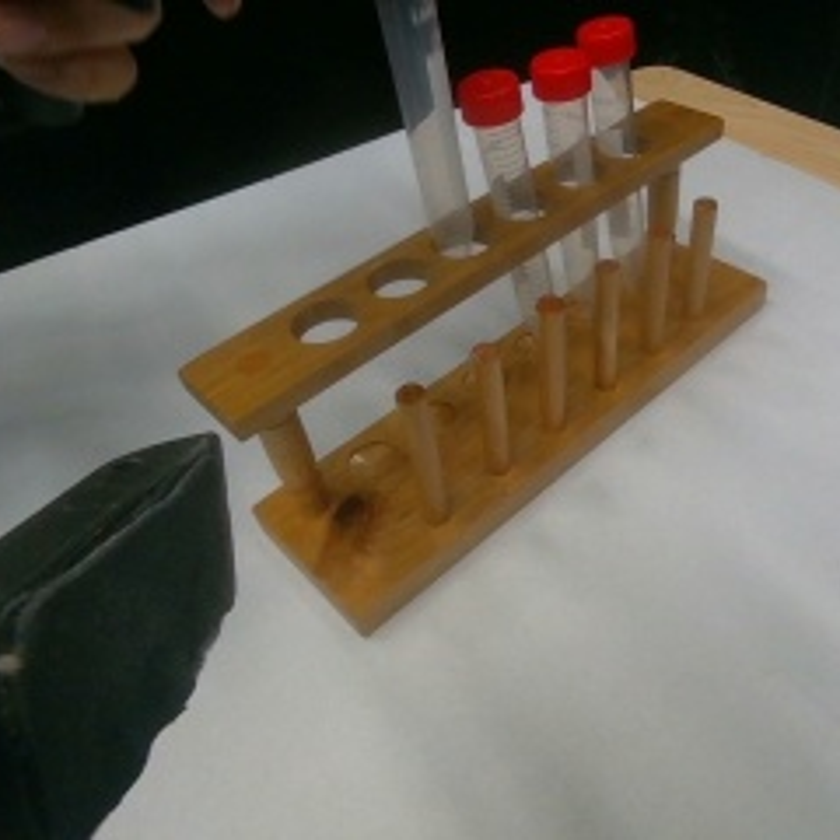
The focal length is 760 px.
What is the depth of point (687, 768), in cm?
21.9
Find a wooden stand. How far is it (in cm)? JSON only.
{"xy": [383, 509], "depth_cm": 27.6}
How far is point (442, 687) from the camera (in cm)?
24.2
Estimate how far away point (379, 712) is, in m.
0.238
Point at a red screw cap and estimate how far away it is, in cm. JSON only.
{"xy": [603, 36], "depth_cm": 27.5}
